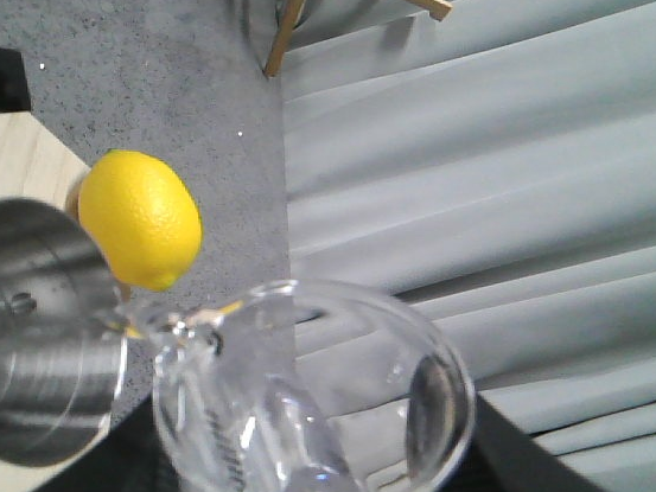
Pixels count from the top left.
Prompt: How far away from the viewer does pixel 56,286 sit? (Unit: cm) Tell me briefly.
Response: The camera depth at pixel 56,286 is 11.5 cm.

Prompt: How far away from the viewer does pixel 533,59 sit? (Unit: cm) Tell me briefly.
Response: The camera depth at pixel 533,59 is 74.2 cm.

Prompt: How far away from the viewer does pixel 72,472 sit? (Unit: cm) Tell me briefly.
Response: The camera depth at pixel 72,472 is 7.6 cm.

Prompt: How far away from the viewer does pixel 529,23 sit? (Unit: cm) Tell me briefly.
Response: The camera depth at pixel 529,23 is 79.2 cm.

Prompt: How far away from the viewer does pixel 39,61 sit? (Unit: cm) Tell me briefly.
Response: The camera depth at pixel 39,61 is 37.8 cm.

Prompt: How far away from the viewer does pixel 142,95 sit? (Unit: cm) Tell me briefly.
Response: The camera depth at pixel 142,95 is 49.5 cm.

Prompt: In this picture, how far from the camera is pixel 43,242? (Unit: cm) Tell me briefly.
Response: Measured from the camera, pixel 43,242 is 11.0 cm away.

